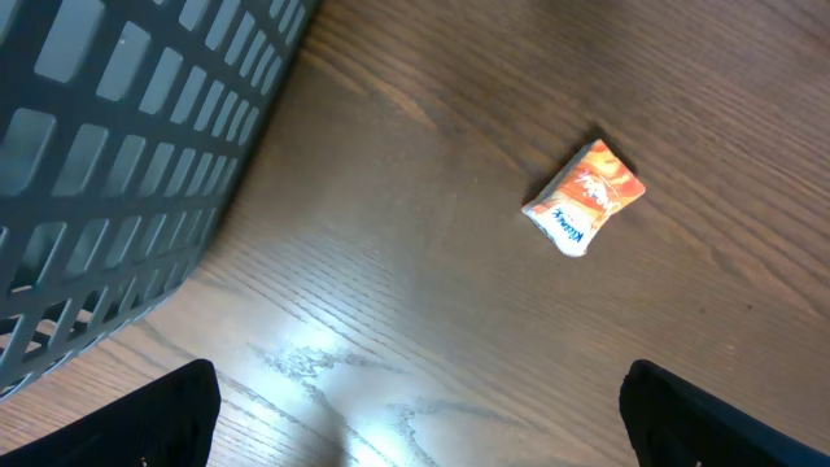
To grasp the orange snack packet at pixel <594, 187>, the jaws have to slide right.
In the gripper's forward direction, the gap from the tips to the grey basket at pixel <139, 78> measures 0.087 metres.
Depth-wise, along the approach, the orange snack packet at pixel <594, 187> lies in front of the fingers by 0.212 metres.
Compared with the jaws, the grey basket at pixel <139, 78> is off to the left.
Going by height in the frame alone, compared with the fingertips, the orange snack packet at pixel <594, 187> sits higher.
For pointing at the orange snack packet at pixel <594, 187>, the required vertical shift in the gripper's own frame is down.
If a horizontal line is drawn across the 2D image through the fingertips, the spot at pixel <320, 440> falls below it.
